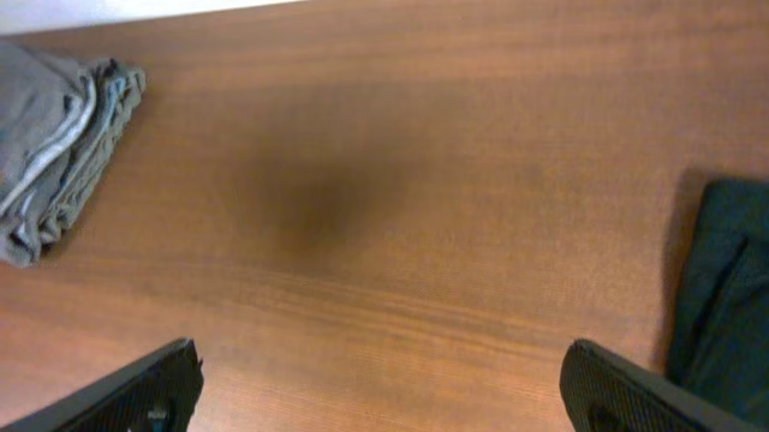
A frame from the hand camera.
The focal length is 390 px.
The gripper's remaining advance to be level with the dark fabric at 719,346 is 126 mm.
The left-right offset of the dark fabric at 719,346 with respect to the end effector is 222 mm to the right.
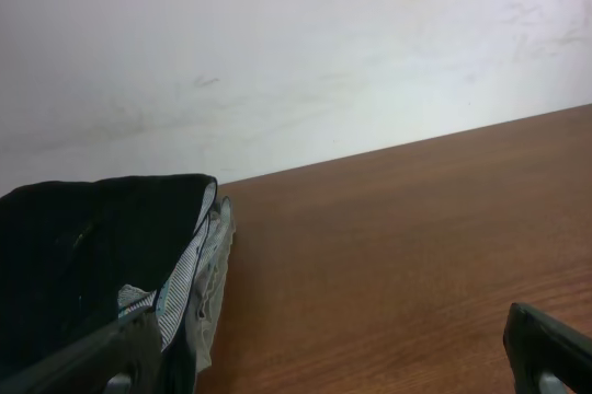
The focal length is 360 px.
The gripper's remaining advance to be level with the dark fabric at 82,236 is 199 mm.
The left-right offset of the dark fabric at 82,236 with respect to the end effector is 228 mm to the left.
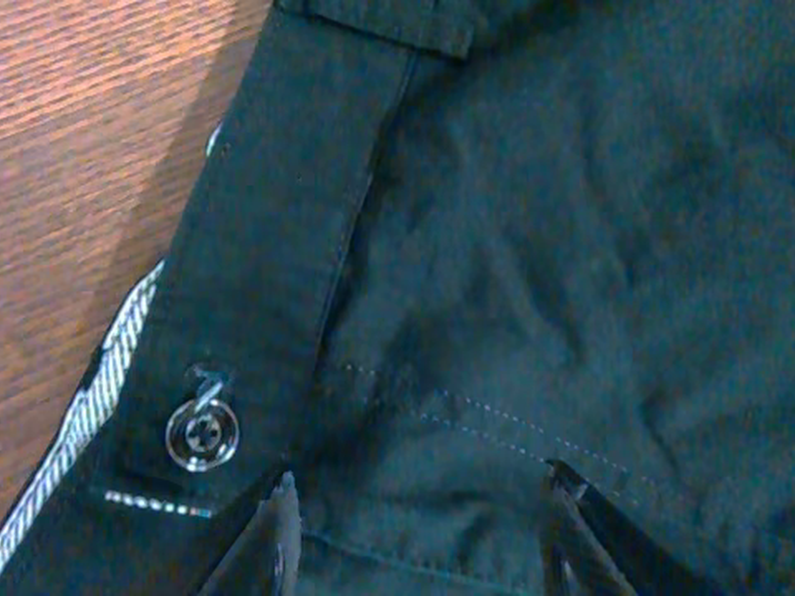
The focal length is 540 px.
The gripper's remaining advance to be level with the dark fabric at 621,290 is 70 mm.
The left-right offset of the dark fabric at 621,290 with respect to the end effector is 58 mm to the right.
